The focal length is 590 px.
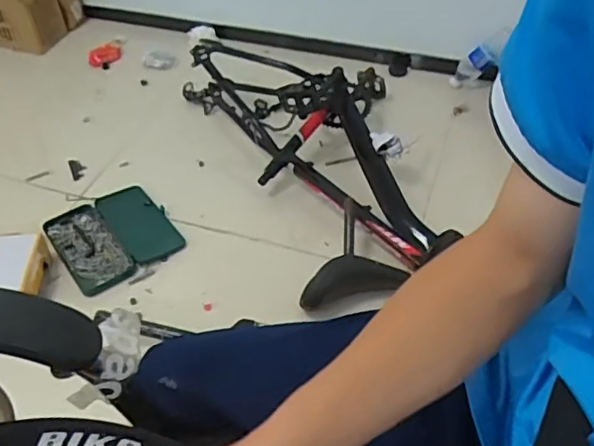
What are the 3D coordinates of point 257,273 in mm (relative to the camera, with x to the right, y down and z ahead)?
(-85, 109, 1271)

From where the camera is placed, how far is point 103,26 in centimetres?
193.1

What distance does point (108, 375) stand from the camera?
1.477 feet

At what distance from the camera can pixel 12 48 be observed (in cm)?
183.0

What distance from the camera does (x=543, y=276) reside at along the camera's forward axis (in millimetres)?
397

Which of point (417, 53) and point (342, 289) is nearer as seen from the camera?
point (342, 289)

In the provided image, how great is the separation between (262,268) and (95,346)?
0.852 meters

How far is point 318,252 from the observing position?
51.07 inches

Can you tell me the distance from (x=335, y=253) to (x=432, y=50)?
75.1cm

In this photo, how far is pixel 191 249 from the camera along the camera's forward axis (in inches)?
51.43

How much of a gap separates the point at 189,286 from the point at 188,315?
0.080 m

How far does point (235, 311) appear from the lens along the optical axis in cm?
121.4

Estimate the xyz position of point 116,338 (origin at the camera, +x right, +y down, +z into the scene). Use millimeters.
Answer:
(-141, 90, 458)

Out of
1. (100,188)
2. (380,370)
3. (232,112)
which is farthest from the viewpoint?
(232,112)

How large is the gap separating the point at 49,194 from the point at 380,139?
82.3cm

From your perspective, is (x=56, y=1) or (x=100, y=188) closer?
(x=100, y=188)

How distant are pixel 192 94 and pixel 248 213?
1.579 feet

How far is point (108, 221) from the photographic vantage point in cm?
133.5

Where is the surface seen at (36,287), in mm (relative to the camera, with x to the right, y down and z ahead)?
(-533, 133, 1199)

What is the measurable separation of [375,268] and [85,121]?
3.177 ft

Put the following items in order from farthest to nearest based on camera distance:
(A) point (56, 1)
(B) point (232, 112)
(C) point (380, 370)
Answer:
1. (A) point (56, 1)
2. (B) point (232, 112)
3. (C) point (380, 370)

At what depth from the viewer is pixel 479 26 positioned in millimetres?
1649
